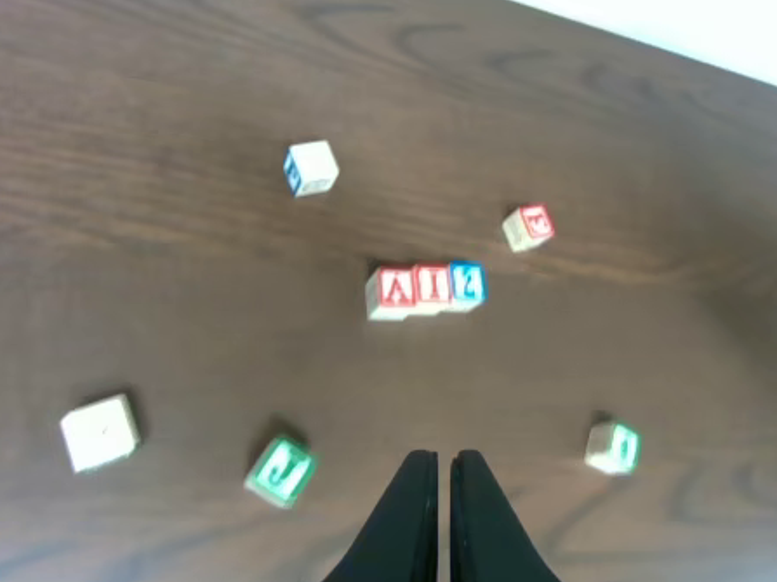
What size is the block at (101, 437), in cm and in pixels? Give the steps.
Physical span ≈ 3.4 cm
Edge pixels: (90, 404), (109, 461)
Span in pixels = √((109 - 90)² + (461 - 404)²) = 60 px
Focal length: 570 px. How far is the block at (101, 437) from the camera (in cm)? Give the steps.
Depth = focal length × physical span / span in pixels = 570 × 3.4 / 60 = 32.3 cm
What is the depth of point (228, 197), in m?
0.420
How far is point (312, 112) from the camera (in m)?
0.479
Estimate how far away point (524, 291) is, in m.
0.508
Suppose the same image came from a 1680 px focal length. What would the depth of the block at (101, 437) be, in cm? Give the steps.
Depth = focal length × physical span / span in pixels = 1680 × 3.4 / 60 = 95.2 cm
